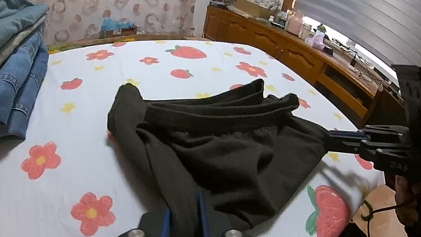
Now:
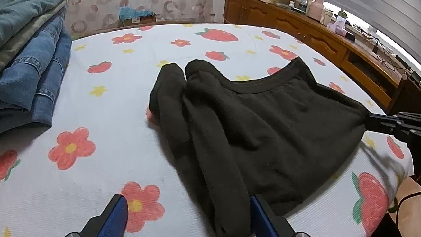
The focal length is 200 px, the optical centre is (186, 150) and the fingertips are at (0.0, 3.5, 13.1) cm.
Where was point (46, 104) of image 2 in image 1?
[21, 118]
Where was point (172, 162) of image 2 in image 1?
[125, 176]
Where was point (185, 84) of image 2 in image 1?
[140, 106]
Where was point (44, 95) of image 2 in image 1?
[19, 110]
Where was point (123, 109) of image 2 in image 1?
[88, 126]
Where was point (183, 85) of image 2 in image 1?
[138, 108]
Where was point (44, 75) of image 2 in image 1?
[20, 91]
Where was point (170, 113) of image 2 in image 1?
[125, 133]
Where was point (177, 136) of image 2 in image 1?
[131, 154]
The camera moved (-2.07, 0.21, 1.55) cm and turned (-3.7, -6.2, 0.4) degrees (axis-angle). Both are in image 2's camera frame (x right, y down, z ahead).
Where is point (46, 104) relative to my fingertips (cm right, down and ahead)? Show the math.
Same point in image 1: (21, 118)
Lens distortion: too large to triangulate
Depth ≈ 14.9 cm
Right of the camera ≈ -13.0 cm
Down from the camera ≈ -4.3 cm
Offset = (right, down, depth) - fingertips = (-13.0, -4.3, 14.9) - (0.0, 3.5, 13.1) = (-13.0, -7.8, 1.8) cm
Would closing now pinch that exact spot? no
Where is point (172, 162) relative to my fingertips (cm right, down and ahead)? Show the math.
Same point in image 1: (125, 176)
Lens distortion: small
Corrected for the turn = (125, 176) rotated by (3.7, 6.2, -0.4) degrees = (148, 163)
Parallax in x = 148 - 172 = -24 px
Pixels from centre = 148 - 186 = -38 px
Depth = (focal length · move right - pixels from centre · move ahead) / parallax = (200 · (-2.07) - (-38) · 1.55) / (-24) = (-414 - (-58.9)) / (-24) = -355.1 / (-24) = 14.8 cm
Right of the camera = (x - centre x) · depth / focal length = (172 - 186) · 14.8 / 200 = -1.0 cm
Down from the camera = (y - centre y) · depth / focal length = (162 - 150) · 14.8 / 200 = 0.9 cm
Offset = (right, down, depth) - fingertips = (-1.0, 0.9, 14.8) - (0.0, 3.5, 13.1) = (-1.0, -2.6, 1.7) cm
Would closing now pinch that exact spot? no
